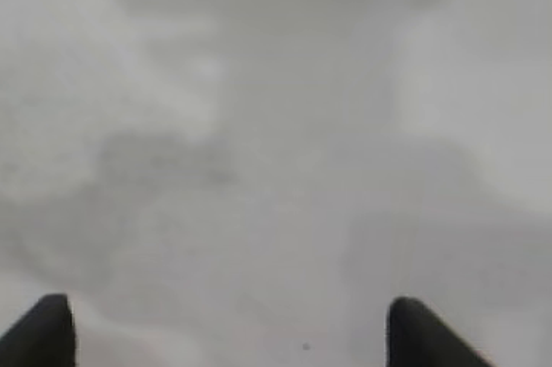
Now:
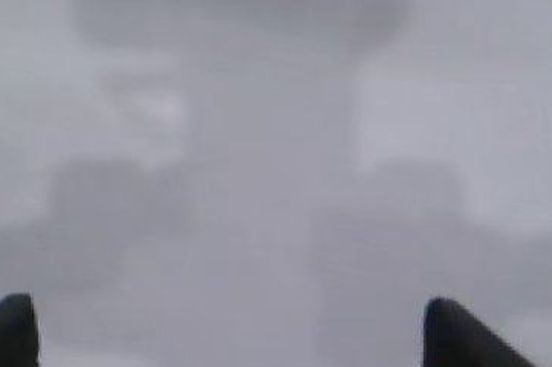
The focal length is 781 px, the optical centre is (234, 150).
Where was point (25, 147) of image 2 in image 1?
[216, 139]
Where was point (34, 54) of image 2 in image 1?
[233, 46]
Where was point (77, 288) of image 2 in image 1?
[255, 284]
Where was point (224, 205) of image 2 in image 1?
[412, 214]
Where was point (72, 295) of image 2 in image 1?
[250, 291]
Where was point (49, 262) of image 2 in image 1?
[230, 255]
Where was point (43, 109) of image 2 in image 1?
[237, 102]
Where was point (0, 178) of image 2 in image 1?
[189, 168]
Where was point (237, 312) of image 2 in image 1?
hidden
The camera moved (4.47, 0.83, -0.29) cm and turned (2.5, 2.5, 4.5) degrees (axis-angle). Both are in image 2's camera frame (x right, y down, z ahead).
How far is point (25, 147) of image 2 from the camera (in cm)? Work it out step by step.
Match in image 1: (216, 139)
Lens distortion: small
With the camera's turn undone = (216, 139) rotated by (-2.5, -2.5, -4.5) degrees = (182, 176)
Shift in x = 182 - 25 = 157 px
Pixels from centre = 182 - 234 = -52 px
Depth = (focal length × move right - pixels from centre × move ahead) / shift = (781 × 4.47 - (-52) × (-0.29)) / 157 = (3491.07 - 15.08) / 157 = 3475.99 / 157 = 22.1 cm
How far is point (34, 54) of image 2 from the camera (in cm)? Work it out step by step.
Match in image 1: (233, 46)
Lens distortion: small
With the camera's turn undone = (233, 46) rotated by (-2.5, -2.5, -4.5) degrees = (192, 82)
Shift in x = 192 - 34 = 158 px
Pixels from centre = 192 - 234 = -42 px
Depth = (focal length × move right - pixels from centre × move ahead) / shift = (781 × 4.47 - (-42) × (-0.29)) / 158 = (3491.07 - 12.18) / 158 = 3478.89 / 158 = 22.0 cm
